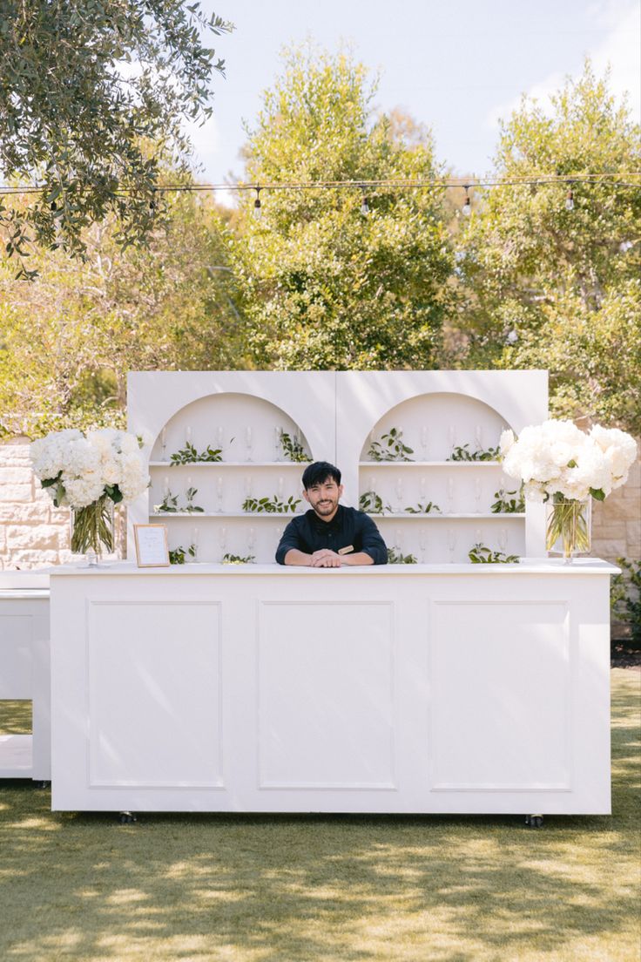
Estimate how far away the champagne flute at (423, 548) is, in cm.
666.0
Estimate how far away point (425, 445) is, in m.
6.684
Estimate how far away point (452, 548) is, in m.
6.676
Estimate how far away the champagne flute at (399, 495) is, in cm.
664.1
